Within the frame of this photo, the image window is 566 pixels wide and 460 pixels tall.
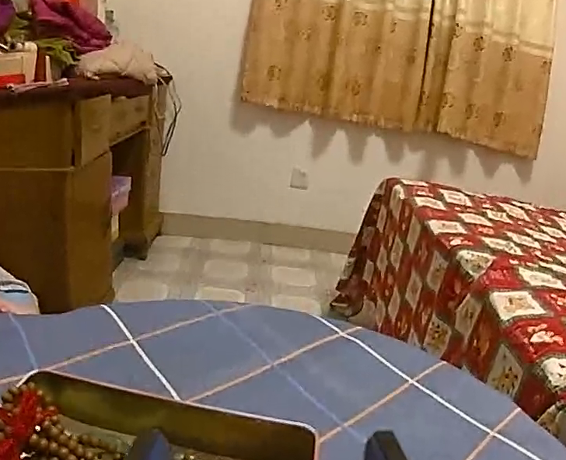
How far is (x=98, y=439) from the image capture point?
0.855 ft

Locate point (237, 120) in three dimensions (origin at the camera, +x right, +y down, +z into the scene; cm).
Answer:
(-21.1, -53.2, 224.2)

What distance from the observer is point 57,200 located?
3.655 feet

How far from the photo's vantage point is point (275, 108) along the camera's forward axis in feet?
7.08

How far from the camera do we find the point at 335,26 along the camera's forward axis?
80.46 inches

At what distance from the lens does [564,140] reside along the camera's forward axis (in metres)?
2.23

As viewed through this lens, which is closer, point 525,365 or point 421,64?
point 525,365

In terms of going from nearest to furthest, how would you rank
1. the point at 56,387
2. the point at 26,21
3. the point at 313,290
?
the point at 56,387
the point at 26,21
the point at 313,290

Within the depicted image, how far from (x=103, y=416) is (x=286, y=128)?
207.0cm

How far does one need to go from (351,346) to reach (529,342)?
280mm

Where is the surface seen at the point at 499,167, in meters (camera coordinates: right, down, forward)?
(1.126, -0.365, 2.311)

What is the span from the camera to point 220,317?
0.46m

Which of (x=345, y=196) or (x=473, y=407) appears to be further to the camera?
(x=345, y=196)

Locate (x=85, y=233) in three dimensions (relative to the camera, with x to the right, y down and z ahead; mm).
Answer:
(-552, -5, 1266)

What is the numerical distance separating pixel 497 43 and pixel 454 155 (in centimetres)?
62.5

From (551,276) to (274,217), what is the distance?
1.74 metres

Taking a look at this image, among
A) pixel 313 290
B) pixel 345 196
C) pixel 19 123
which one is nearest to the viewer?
pixel 19 123

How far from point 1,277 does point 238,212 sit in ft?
4.64

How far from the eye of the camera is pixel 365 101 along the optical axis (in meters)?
2.15

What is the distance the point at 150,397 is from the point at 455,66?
216.9 cm

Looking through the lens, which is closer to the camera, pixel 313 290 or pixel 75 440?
pixel 75 440

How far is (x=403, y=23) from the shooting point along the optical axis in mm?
2026

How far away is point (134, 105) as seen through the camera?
5.407 feet
